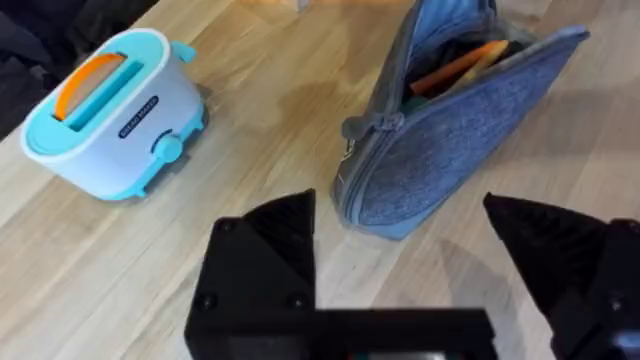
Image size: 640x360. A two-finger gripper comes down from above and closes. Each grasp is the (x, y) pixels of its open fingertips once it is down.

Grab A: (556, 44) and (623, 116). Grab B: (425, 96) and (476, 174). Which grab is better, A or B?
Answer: B

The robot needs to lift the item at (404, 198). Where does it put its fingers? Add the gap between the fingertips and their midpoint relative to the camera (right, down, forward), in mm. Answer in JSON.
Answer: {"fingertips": [[441, 86], [499, 148]], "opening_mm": 67, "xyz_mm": [113, -51, 271]}

